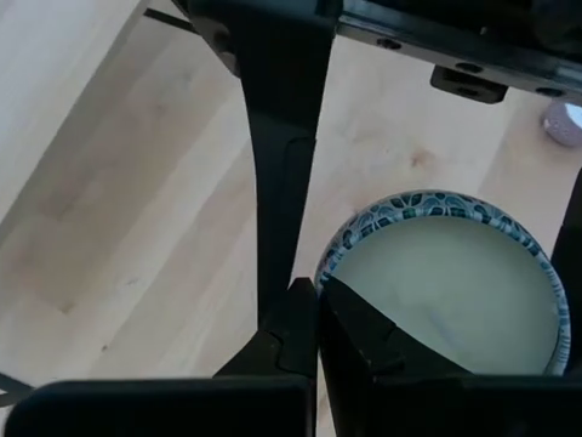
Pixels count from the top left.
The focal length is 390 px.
Q1. Depth of the point at <495, 154> from the viewer?
(A) 2105 millimeters
(B) 438 millimeters
(C) 4617 millimeters
(D) 960 millimeters
A1. B

Q2. distance from camera to the point at <0, 148>?
(A) 2115 millimeters
(B) 231 millimeters
(C) 1011 millimeters
(D) 483 millimeters
A2. B

Q3. Which is the closer of the two, the point at <34, 211> or the point at <50, 101>?
(A) the point at <50, 101>
(B) the point at <34, 211>
A3. A

Q4. The point at <431, 211> or the point at <167, 166>: which one is nearer the camera?
(A) the point at <431, 211>
(B) the point at <167, 166>
A4. A

Q5. Quick one: depth of the point at <445, 204>?
(A) 33 millimeters
(B) 103 millimeters
(C) 58 millimeters
A5. B

